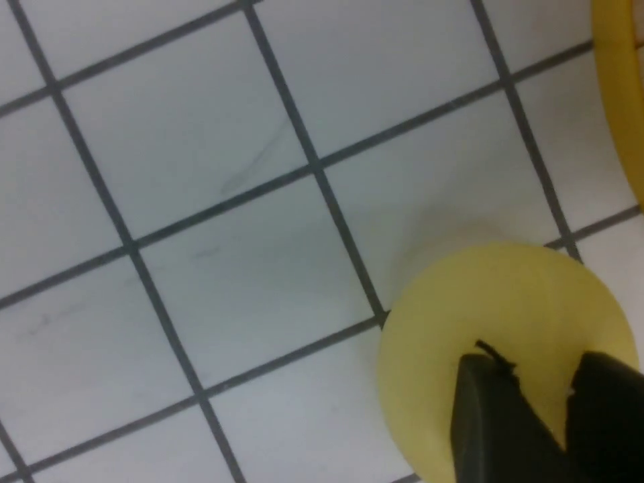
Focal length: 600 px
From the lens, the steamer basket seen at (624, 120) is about 14.0 cm away.
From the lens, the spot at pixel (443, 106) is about 14.3 cm away.
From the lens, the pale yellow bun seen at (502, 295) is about 11.8 cm away.
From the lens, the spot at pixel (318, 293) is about 14.5 cm away.
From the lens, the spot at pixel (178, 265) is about 14.2 cm away.
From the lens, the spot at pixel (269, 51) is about 13.9 cm away.
